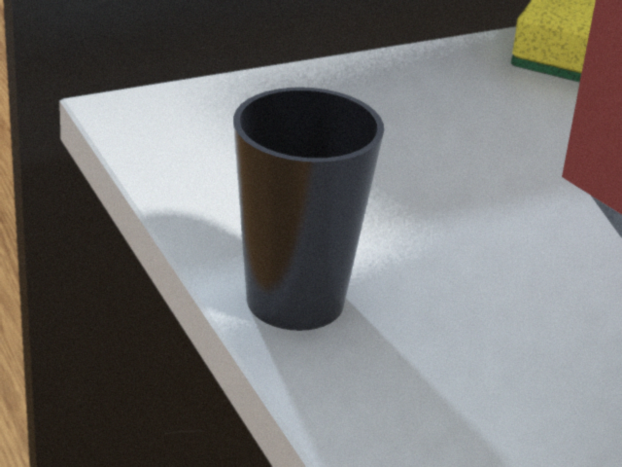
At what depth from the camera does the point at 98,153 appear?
776 mm

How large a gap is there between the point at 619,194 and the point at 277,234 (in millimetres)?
176

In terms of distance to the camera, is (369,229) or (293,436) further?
(369,229)

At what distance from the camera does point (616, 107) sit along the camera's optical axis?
485 millimetres

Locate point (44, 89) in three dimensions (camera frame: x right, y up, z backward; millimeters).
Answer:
(-165, 89, -881)

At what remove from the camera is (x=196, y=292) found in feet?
2.214

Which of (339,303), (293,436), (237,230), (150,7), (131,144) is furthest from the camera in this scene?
(150,7)

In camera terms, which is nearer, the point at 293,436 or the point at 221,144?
the point at 293,436

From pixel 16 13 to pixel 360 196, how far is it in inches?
12.60

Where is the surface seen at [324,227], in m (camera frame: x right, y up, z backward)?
(0.006, 0.003, -0.618)

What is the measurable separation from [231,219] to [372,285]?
8.7 cm

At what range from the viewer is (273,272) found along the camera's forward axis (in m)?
0.637

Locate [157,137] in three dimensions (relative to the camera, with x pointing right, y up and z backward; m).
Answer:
(-0.085, 0.053, -0.793)

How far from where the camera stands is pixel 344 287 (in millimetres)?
655

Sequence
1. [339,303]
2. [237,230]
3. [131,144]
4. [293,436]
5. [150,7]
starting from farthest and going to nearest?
[150,7]
[131,144]
[237,230]
[339,303]
[293,436]

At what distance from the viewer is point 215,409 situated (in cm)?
109.5

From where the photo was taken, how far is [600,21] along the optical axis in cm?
47.9

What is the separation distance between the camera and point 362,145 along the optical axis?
642mm

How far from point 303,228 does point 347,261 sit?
3.6 cm

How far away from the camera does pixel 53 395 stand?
1016 mm

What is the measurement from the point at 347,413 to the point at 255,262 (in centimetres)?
8.2

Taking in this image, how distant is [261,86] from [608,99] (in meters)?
0.390
